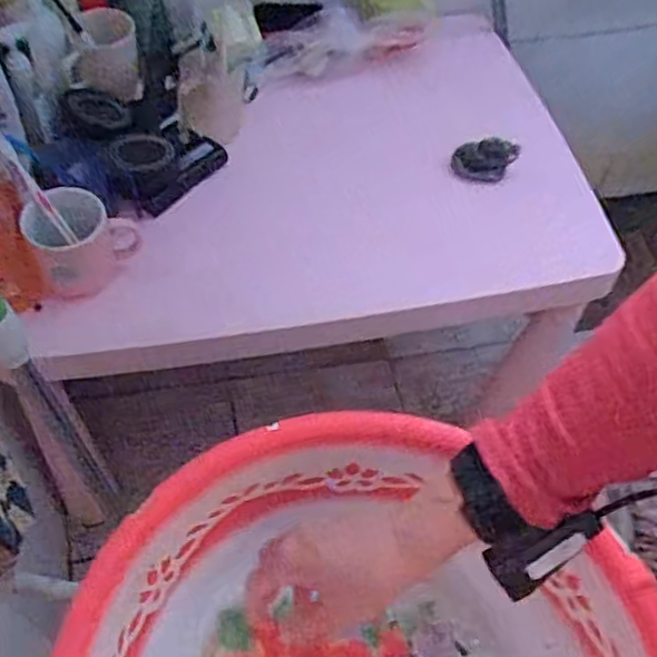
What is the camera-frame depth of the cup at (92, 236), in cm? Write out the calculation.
Edges: (47, 190), (97, 293)
Real size across the line of sight: about 12.9 cm
Apparent size = sqrt((97 - 47)^2 + (293 - 190)^2) = 114 px
Focal length: about 730 px
Distance = focal length * real size / apparent size = 730 * 12.9 / 114 = 82.6 cm
